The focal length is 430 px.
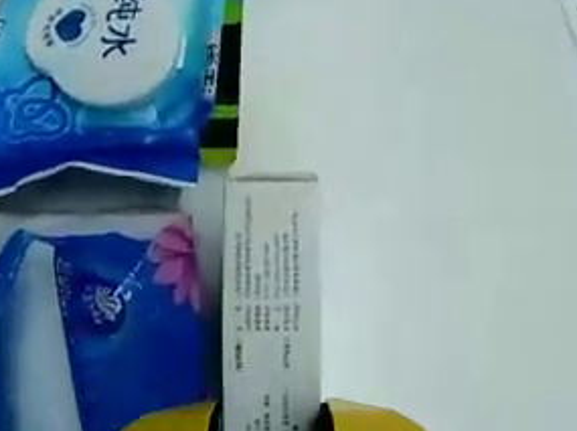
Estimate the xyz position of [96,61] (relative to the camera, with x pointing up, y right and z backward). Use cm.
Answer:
(6.2, -7.7, -15.1)

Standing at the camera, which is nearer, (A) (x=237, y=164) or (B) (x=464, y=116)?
(A) (x=237, y=164)

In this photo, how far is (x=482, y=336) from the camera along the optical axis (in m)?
0.190

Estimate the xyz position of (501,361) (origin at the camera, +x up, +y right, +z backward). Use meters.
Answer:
(-0.074, 0.109, -0.189)

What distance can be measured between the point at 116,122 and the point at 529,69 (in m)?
0.242

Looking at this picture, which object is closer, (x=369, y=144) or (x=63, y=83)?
(x=63, y=83)

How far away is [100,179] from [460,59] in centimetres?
20.2

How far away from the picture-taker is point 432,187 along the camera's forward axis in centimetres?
20.1

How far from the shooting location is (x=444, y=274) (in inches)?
7.60

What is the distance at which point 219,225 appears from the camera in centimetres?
18.0

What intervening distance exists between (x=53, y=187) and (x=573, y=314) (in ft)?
0.920

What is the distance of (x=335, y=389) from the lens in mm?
174

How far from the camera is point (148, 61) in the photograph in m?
0.153

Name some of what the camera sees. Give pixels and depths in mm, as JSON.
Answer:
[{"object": "crumpled blue soft pack", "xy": [71, 357], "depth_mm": 107}, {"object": "white label", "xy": [110, 33], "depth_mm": 153}]

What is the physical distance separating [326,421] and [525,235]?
0.536 ft

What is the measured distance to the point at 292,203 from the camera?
4.91 inches

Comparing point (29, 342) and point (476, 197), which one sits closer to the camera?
point (29, 342)

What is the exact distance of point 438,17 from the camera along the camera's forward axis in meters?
0.226
